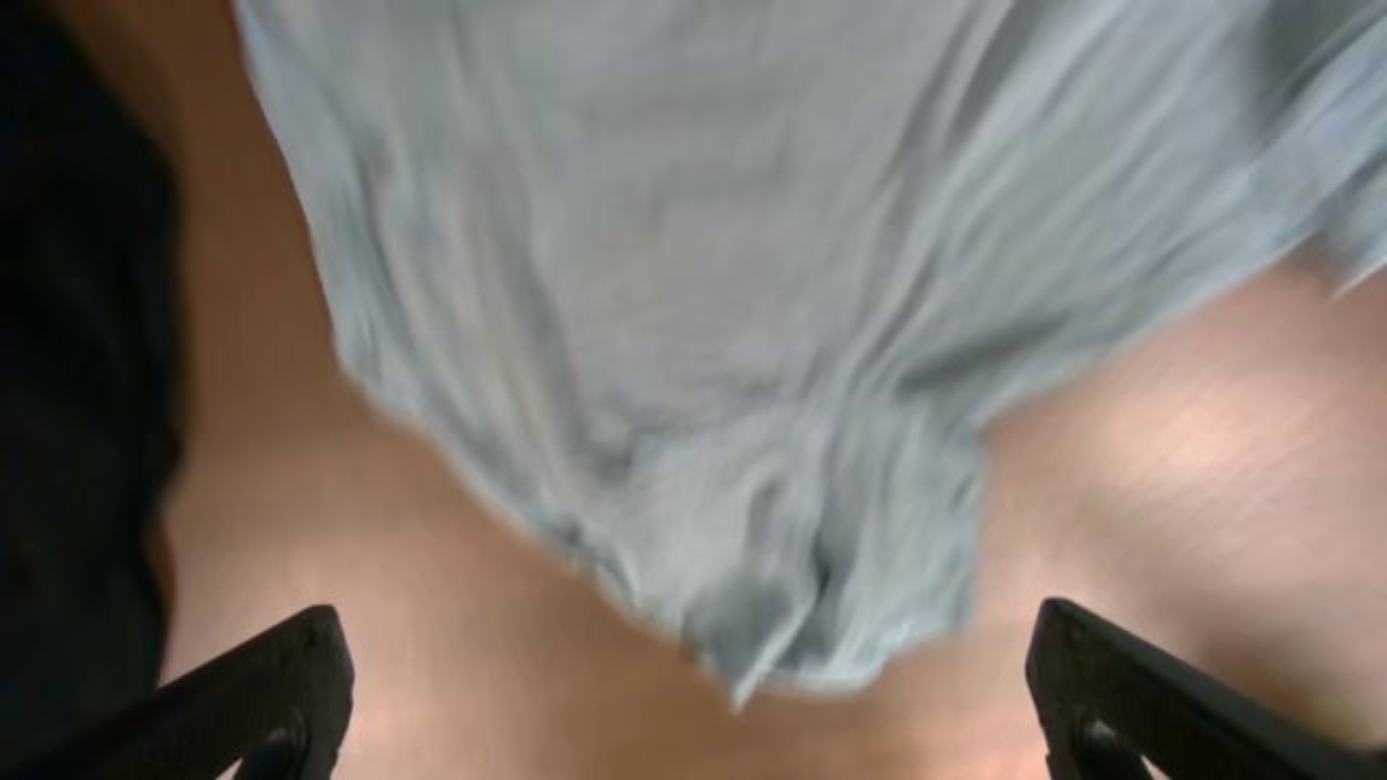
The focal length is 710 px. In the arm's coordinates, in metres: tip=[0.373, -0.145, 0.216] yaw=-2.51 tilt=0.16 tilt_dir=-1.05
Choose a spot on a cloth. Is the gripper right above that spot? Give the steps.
Cloth: pixel (733, 235)
Spot straight below the gripper: (684, 317)
Gap right in the image ≈ 0.021 m
Gap up in the image ≈ 0.035 m
Image right, in the arm's axes = (cos(yaw), sin(yaw)) = (cos(-2.51), sin(-2.51)) = (-0.807, -0.590)
Image up, in the arm's axes = (-sin(yaw), cos(yaw)) = (0.590, -0.807)
Move = gap right · image right + gap up · image up = 0.021 · (-0.807, -0.590) + 0.035 · (0.590, -0.807) = (0.004, -0.041) m
Target = tip + move = (0.373, -0.145) + (0.004, -0.041) = (0.377, -0.186) m
Distance to move = √(0.004² + (-0.041)²) = 0.041 m
Lined up (within 0.02 m)? 0.041 ≥ 0.02, so no
